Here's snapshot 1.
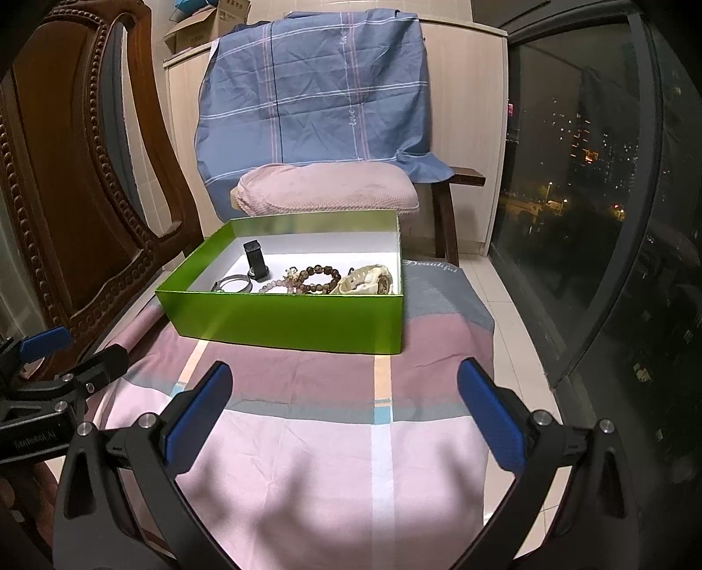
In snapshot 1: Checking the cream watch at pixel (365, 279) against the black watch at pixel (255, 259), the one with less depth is the cream watch.
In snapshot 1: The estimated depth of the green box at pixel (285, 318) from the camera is 24.4 cm.
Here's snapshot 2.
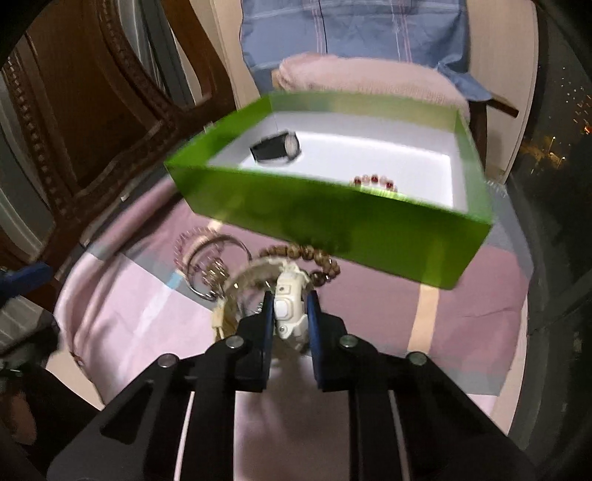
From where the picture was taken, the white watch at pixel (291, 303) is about 11.0 cm away.
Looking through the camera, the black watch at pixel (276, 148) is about 26.9 cm away.
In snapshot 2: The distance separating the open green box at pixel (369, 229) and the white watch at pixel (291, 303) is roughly 6.6 cm.
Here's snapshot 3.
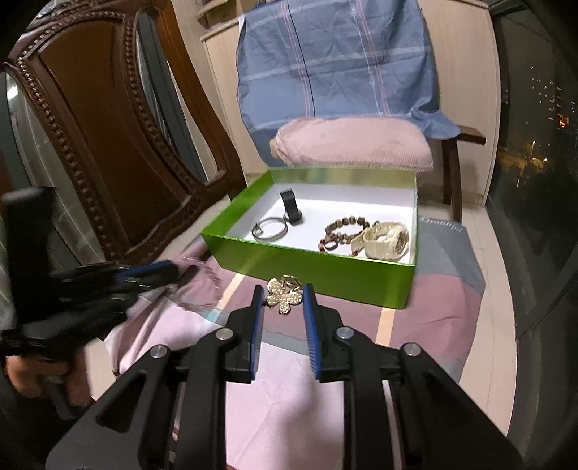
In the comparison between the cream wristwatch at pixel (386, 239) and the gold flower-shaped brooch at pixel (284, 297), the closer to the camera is the gold flower-shaped brooch.
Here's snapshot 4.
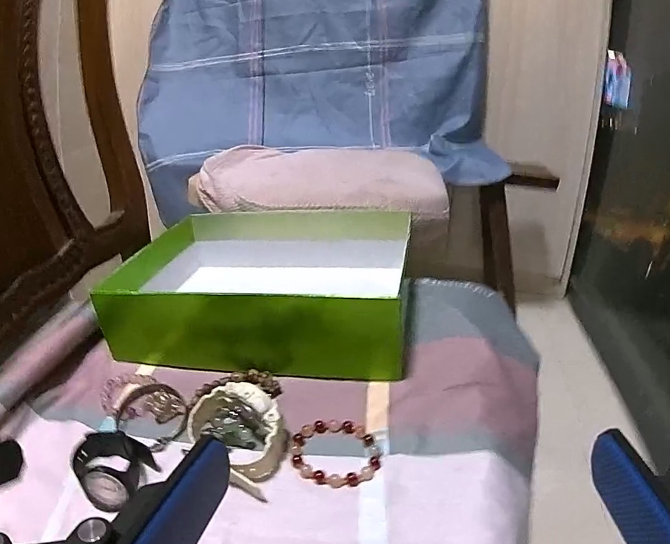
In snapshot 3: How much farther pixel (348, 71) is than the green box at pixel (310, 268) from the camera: 52.5 cm.
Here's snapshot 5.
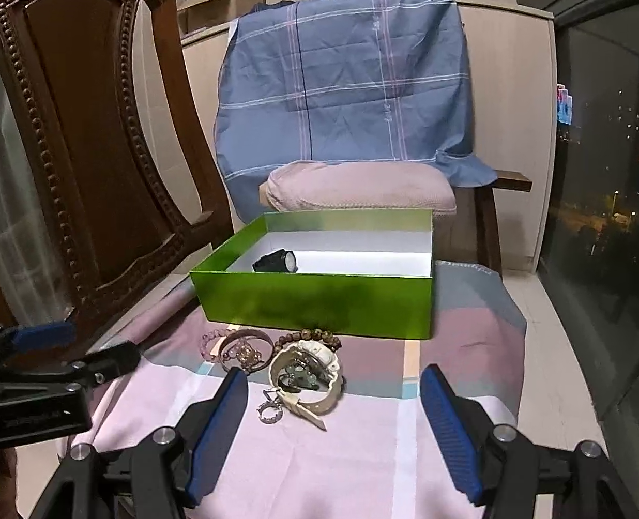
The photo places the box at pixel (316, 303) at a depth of 32.0 cm.
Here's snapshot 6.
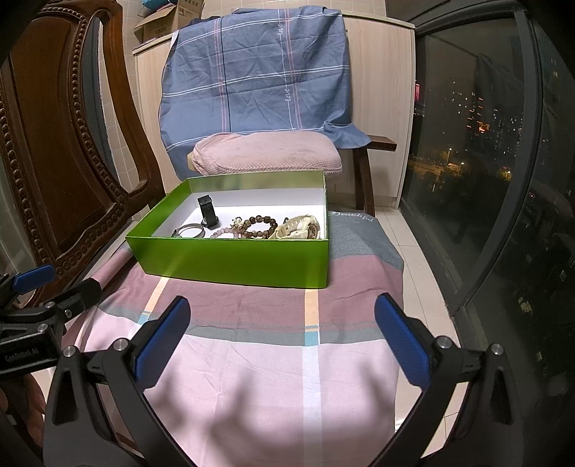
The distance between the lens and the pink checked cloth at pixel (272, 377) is 17.3 cm.
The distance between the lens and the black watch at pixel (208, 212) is 36.1 cm.
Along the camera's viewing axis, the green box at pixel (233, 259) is 24.3 cm out.
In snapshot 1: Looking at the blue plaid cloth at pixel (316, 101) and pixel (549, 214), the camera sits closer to pixel (549, 214).
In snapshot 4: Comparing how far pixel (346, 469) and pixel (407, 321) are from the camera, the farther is pixel (407, 321).
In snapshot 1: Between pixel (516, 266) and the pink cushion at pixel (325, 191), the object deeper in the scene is pixel (516, 266).
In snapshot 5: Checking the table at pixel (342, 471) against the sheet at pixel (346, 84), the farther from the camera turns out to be the sheet.
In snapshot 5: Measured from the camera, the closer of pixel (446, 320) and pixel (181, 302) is pixel (446, 320).
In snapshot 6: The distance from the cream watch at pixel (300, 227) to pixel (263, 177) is 15.1 cm.
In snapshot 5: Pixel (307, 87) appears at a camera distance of 106.0 cm.
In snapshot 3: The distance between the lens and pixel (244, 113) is 94.2 cm.
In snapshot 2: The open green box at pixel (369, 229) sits 13.4 cm from the camera.
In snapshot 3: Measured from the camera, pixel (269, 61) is 83.9 cm away.
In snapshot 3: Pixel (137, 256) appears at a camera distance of 27.4 cm.
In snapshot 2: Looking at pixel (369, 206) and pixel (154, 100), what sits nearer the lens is pixel (369, 206).
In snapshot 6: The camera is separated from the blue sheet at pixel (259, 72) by 83.7 cm.
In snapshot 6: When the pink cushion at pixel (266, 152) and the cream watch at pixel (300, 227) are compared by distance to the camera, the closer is the cream watch.
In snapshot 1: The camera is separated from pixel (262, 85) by 82.3 cm.
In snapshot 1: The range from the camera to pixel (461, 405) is 19.9 cm.
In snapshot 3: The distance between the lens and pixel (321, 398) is 16.4 cm.
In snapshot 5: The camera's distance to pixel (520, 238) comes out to 112.4 cm.
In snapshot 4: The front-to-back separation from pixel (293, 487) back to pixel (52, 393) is 8.3 cm.
